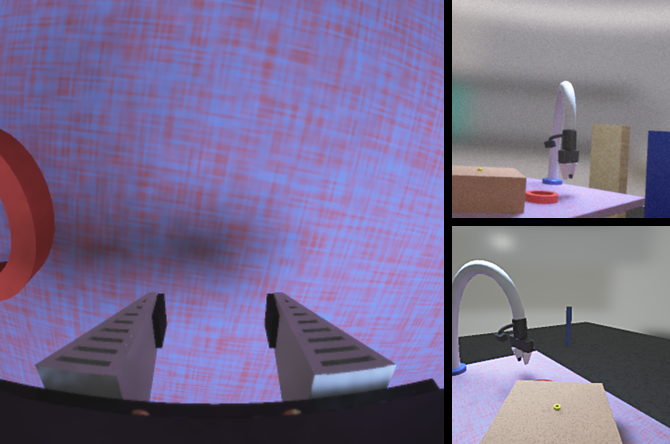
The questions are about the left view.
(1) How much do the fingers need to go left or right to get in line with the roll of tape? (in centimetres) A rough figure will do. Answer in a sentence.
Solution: My estimate is 10 centimeters left.
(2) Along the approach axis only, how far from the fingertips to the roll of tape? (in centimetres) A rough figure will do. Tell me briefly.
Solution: About 3 centimeters along the axis.
